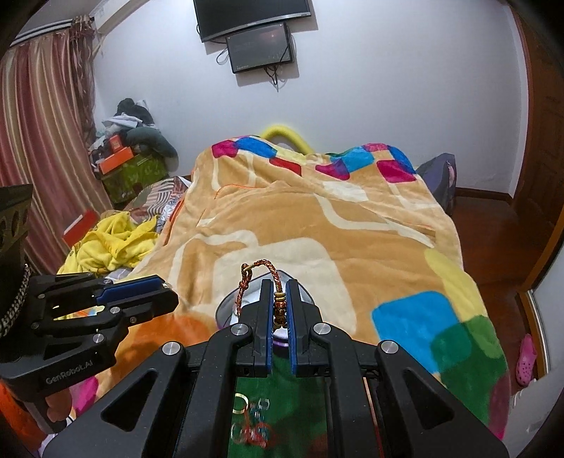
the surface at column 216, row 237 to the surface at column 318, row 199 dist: 0.187 metres
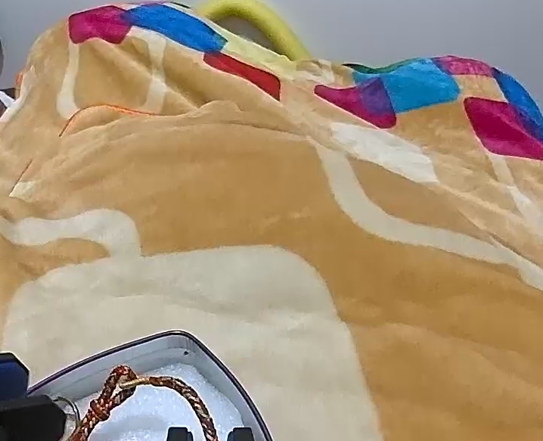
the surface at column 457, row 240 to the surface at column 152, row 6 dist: 0.595 metres
